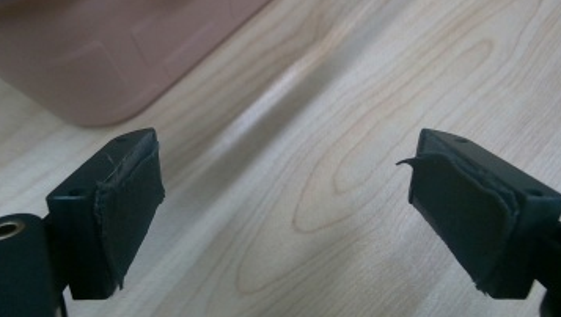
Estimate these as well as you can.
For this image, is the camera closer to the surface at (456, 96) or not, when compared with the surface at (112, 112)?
nope
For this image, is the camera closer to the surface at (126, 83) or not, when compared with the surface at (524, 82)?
yep
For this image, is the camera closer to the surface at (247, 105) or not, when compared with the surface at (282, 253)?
nope
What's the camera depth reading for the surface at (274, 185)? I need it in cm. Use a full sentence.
The surface at (274, 185) lies at roughly 13.3 centimeters from the camera.
